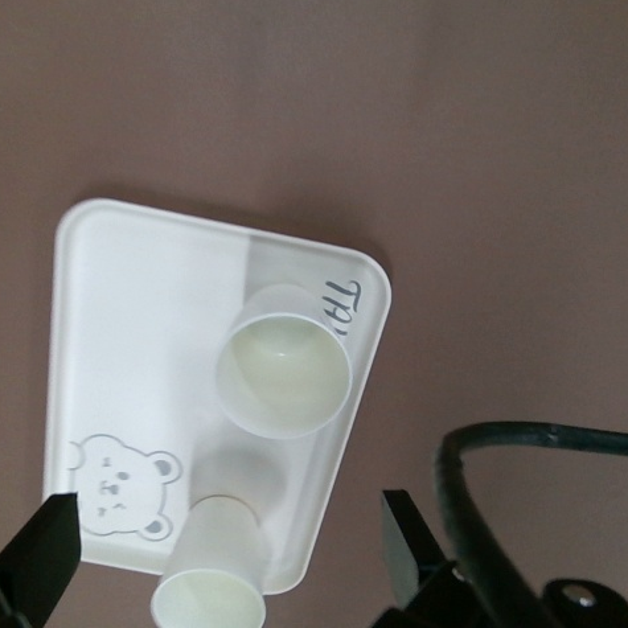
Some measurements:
Measured across, the tray comes to 22.4 centimetres.
Measured from the camera, the tray is 34.4 centimetres away.
The segment joining the tray at pixel (152, 283) and the cup at pixel (282, 364) has a length of 10.4 centimetres.
